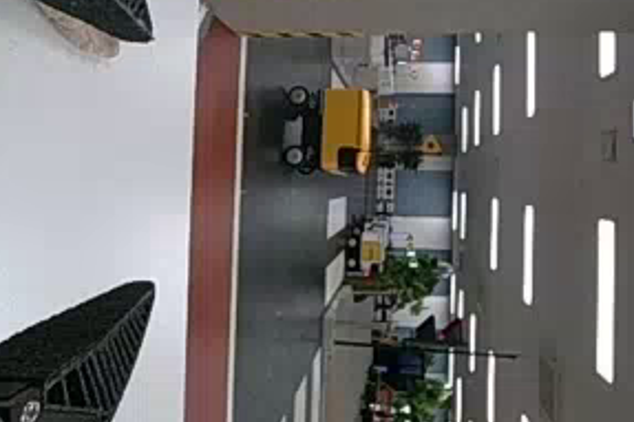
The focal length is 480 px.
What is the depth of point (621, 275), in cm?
359.4
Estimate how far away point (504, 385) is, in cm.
731.2
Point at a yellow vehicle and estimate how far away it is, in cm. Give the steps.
Location: (328, 120)
Endpoints: (326, 172), (329, 90)
Span in pixels = sqrt((329 - 326)**2 + (172 - 90)**2) = 82 px
Real span ~ 72.0 cm
Depth = focal length * real span / span in pixels = 480 * 72.0 / 82 = 421.5 cm
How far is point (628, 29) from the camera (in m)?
2.650
